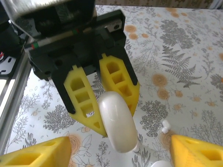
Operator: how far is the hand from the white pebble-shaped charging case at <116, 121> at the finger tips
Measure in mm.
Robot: 14 mm
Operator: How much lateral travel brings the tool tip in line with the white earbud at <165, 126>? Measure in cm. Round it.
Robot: right: 9 cm
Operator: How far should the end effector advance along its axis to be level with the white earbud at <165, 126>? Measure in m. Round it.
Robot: 0.16 m
